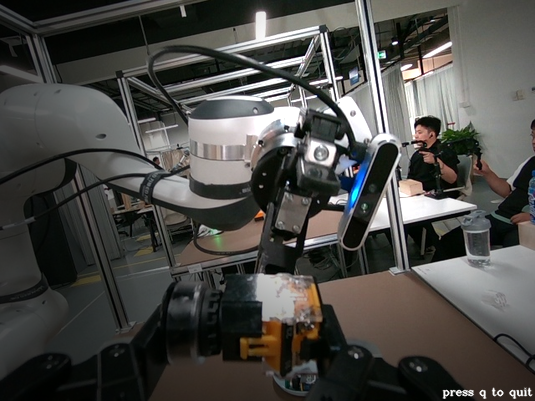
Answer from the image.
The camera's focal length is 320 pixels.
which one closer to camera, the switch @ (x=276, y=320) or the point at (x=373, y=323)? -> The switch @ (x=276, y=320)
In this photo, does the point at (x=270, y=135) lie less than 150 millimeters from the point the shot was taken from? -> No
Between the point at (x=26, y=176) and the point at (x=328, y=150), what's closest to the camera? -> The point at (x=328, y=150)
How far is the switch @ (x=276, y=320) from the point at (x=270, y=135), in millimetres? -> 205 millimeters
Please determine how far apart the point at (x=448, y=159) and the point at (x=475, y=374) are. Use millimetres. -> 2335 millimeters
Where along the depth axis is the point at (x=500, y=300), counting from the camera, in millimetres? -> 963 millimeters
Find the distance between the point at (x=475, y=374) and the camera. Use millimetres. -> 728 millimeters
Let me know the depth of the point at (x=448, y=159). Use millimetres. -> 2686 millimeters
